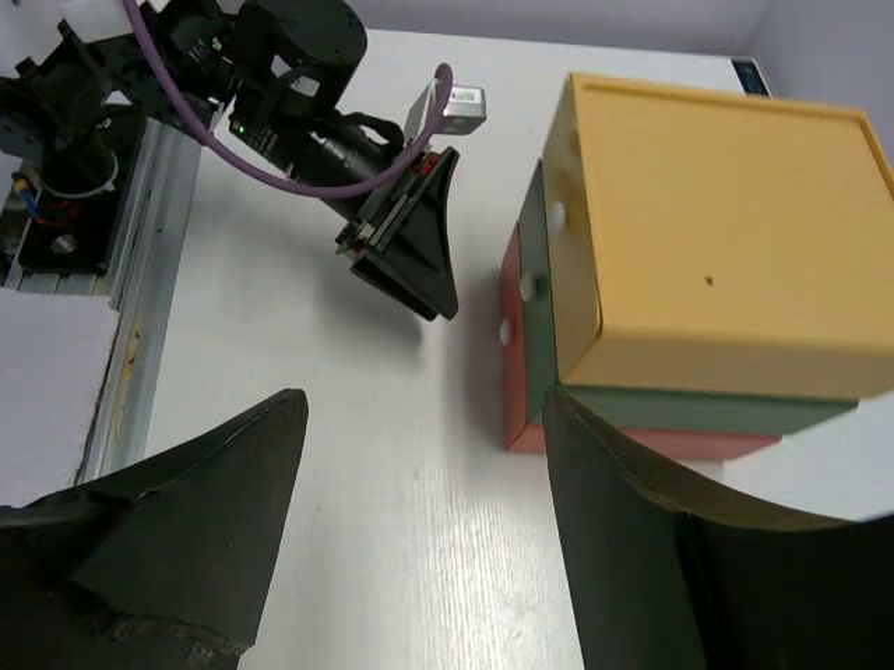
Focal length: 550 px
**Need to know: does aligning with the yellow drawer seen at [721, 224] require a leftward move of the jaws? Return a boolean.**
False

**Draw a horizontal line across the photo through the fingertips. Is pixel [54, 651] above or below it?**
Below.

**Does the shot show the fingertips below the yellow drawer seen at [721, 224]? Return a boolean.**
True.

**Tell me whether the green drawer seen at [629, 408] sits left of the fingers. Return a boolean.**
False

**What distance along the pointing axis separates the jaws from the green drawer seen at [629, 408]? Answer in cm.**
Around 10.8 cm.

